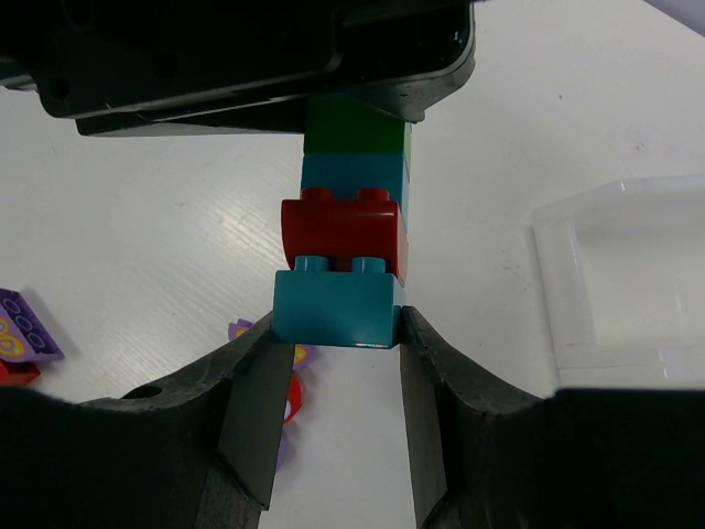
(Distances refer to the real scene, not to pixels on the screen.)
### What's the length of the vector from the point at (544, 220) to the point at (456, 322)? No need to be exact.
10 cm

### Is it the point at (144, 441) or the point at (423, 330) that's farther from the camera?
The point at (423, 330).

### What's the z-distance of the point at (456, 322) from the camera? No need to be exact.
About 34 cm from the camera.

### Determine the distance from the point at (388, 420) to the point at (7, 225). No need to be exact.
About 33 cm apart.

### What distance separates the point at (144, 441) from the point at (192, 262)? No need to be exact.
Estimated: 31 cm.

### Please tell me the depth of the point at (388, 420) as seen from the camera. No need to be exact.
The point at (388, 420) sits about 32 cm away.

